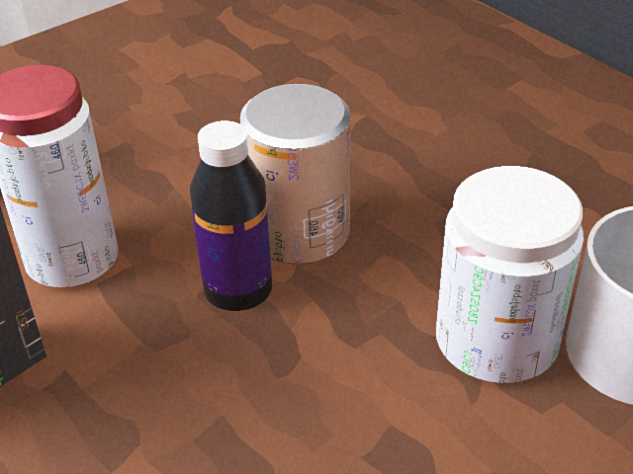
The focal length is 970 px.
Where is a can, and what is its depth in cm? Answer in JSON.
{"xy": [302, 169], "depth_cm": 63.2}
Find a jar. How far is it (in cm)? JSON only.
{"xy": [53, 178], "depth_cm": 61.1}
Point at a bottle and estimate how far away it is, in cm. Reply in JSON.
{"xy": [230, 219], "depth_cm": 60.6}
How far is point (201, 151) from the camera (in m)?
0.591
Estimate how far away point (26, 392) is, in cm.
61.1
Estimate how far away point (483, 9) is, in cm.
96.7
